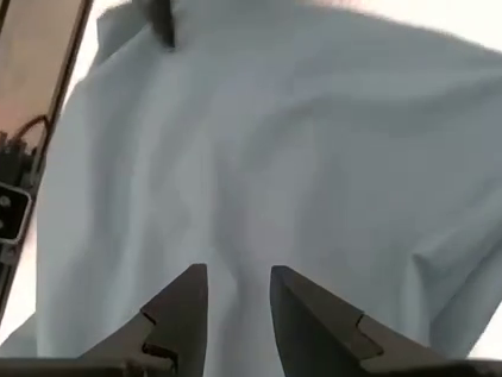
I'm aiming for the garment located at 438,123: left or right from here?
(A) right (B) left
A
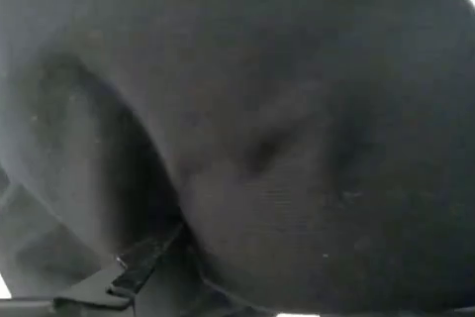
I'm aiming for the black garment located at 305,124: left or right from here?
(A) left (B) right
B
